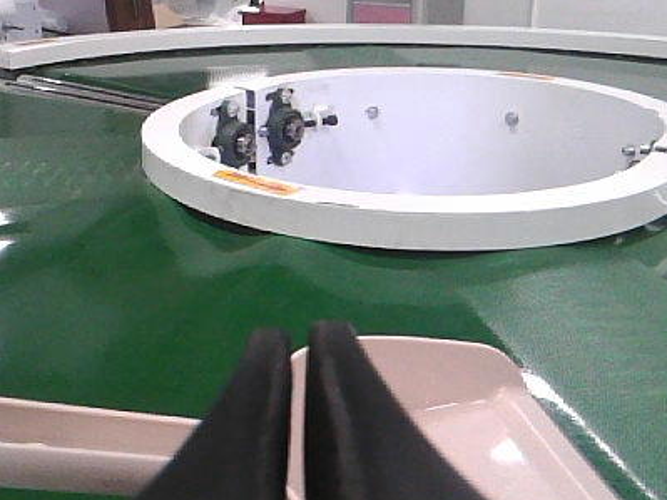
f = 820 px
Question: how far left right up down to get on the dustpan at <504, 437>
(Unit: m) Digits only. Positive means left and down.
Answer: -0.107, +0.198

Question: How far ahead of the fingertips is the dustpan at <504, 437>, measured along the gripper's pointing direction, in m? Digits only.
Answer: 0.227

